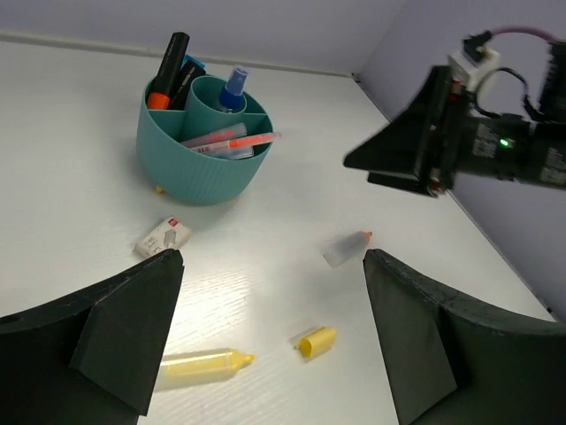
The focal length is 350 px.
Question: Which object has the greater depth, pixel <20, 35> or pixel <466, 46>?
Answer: pixel <20, 35>

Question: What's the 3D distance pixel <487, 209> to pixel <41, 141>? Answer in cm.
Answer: 79.1 centimetres

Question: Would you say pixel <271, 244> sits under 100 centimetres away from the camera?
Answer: yes

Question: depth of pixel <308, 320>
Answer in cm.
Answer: 39.1 centimetres

